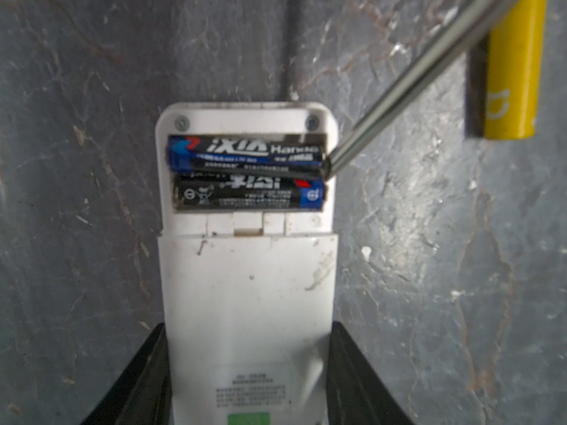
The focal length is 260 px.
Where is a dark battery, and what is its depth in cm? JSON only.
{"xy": [232, 155], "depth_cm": 7.2}
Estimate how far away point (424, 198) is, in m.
0.09
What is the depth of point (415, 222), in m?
0.09
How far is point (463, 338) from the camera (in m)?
0.10
